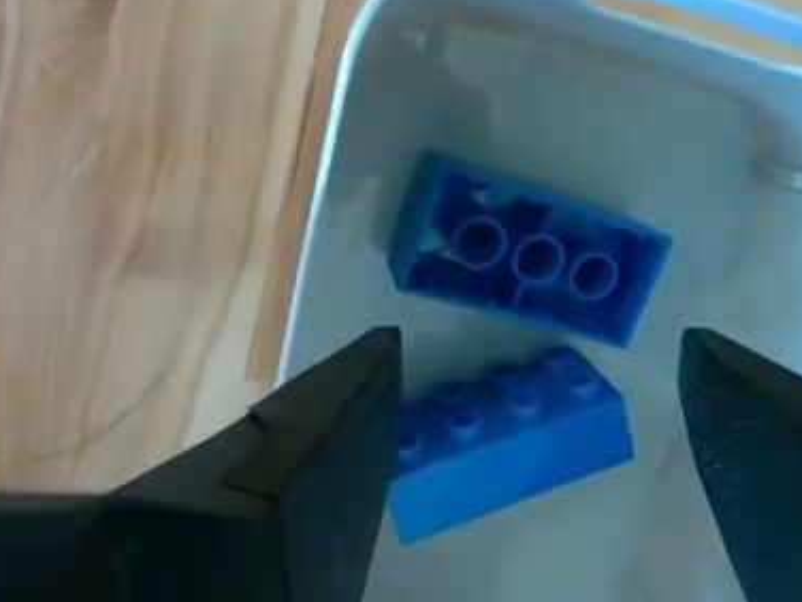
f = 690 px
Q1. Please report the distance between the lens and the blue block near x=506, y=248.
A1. 16.7 centimetres

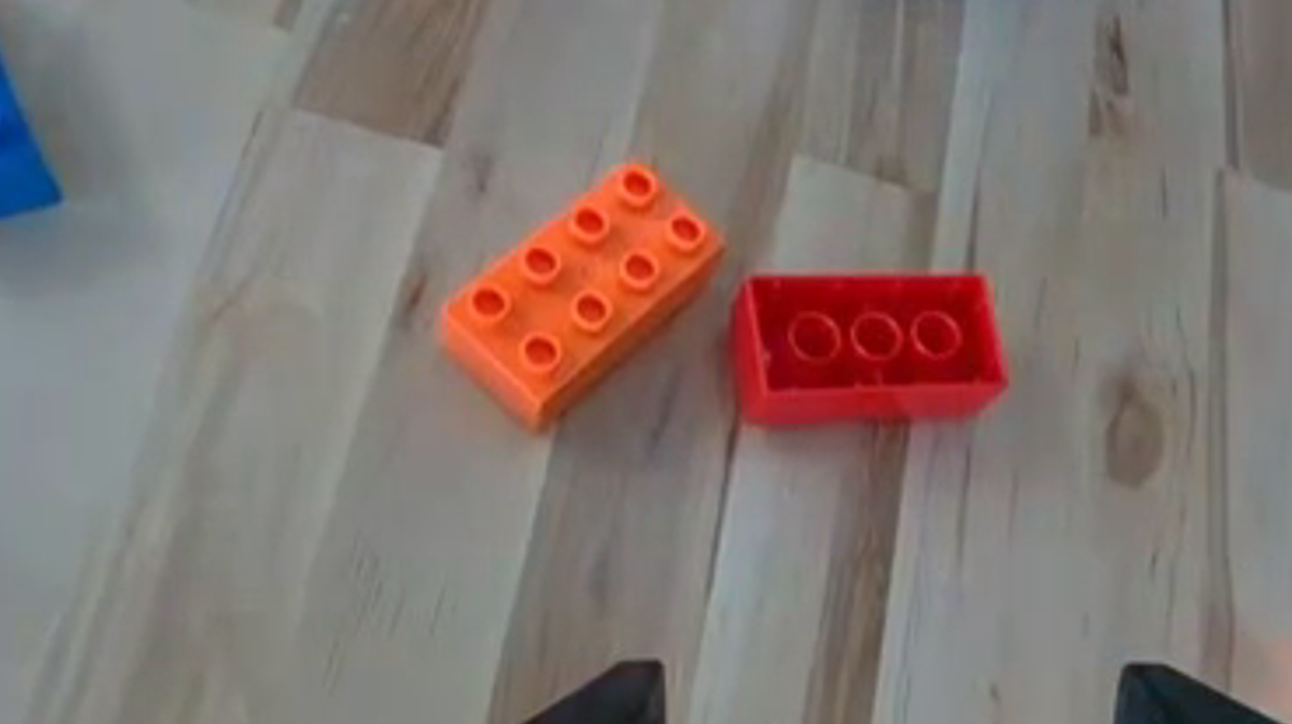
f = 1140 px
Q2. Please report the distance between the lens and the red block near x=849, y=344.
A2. 27.8 centimetres

